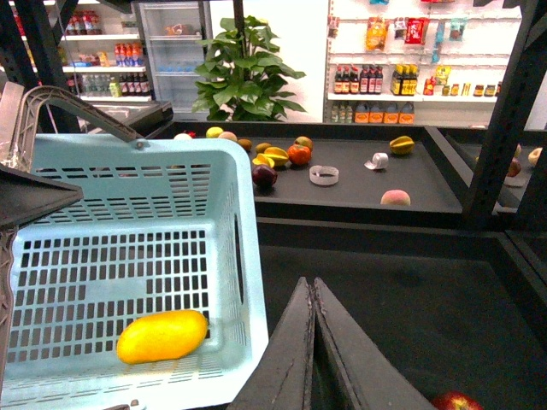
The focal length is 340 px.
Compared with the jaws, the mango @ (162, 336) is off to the left.
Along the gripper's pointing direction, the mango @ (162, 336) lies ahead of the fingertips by 0.23 m.
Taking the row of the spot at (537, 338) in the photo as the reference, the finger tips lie above it.
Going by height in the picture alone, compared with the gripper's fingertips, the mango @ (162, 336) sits lower.
